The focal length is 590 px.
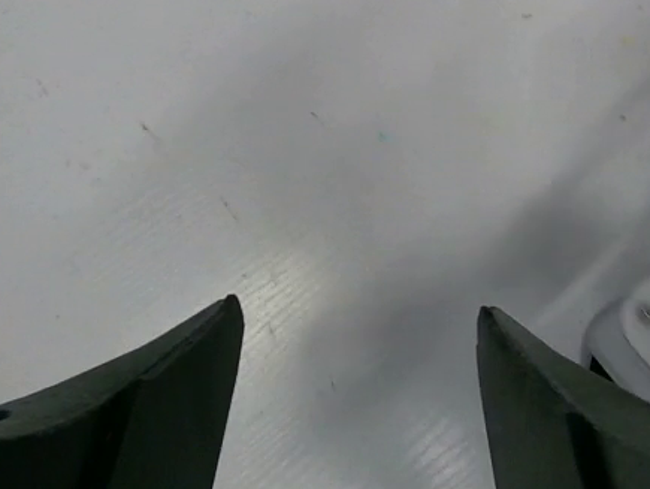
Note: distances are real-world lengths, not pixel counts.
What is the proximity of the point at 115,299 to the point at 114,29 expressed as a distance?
141mm

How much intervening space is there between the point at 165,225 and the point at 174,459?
0.210 metres

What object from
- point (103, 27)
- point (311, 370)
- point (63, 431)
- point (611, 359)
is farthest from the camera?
point (103, 27)

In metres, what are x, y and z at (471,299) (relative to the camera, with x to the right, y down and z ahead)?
(0.075, 0.028, 0.294)

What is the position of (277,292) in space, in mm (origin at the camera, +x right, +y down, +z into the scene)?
(-23, 24, 298)

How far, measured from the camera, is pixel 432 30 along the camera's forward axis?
30.9cm

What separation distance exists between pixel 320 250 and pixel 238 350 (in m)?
0.152

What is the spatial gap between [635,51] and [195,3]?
23.9cm

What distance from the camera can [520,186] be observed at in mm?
299

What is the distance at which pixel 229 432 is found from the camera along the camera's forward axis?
291 millimetres

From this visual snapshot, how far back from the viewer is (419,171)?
0.302 m

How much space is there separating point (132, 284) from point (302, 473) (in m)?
0.126

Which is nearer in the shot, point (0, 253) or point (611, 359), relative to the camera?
point (611, 359)

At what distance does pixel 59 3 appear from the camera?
1.043 feet

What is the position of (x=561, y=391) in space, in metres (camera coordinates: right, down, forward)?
(0.037, 0.023, 0.087)

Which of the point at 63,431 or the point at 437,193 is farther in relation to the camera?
the point at 437,193

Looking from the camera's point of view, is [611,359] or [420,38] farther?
[420,38]

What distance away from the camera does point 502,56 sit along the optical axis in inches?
12.07

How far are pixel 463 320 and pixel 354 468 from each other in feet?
0.299

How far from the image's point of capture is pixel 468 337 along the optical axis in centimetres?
29.2

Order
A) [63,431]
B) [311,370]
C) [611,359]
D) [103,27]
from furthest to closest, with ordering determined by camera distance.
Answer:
[103,27]
[311,370]
[611,359]
[63,431]

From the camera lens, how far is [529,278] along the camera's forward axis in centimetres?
29.4

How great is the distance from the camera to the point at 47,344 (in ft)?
0.984
